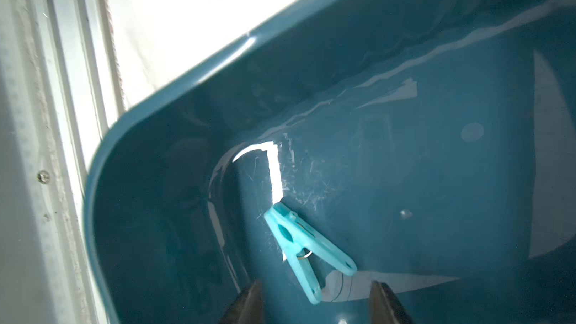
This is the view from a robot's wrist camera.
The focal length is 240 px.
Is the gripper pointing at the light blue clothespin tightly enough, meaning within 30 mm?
Yep.
